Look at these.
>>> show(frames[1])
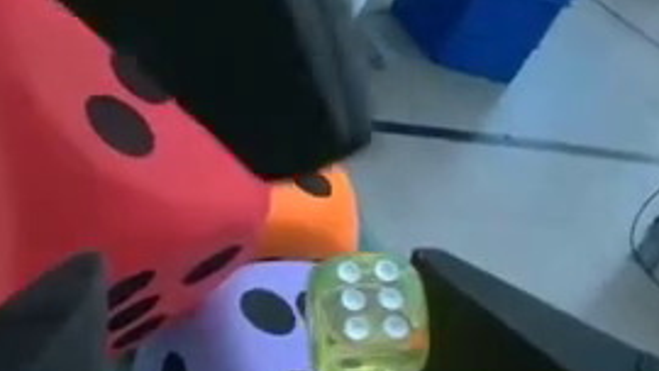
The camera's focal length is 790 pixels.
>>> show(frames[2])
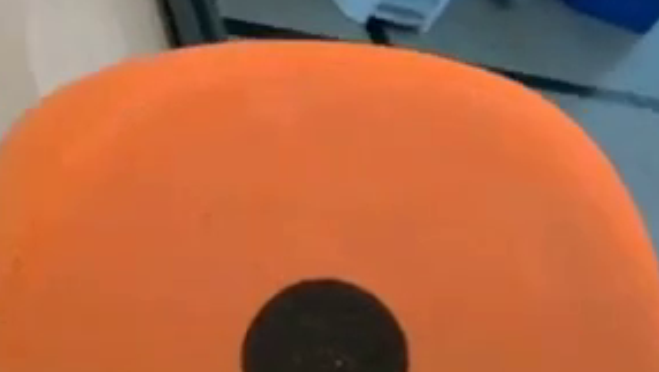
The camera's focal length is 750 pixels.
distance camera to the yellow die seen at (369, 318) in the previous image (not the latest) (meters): 0.11
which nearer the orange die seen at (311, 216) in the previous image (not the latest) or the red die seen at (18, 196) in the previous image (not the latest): red die
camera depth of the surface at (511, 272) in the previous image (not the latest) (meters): 2.29
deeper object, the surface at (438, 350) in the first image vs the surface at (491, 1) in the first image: surface at (491, 1) in the first image
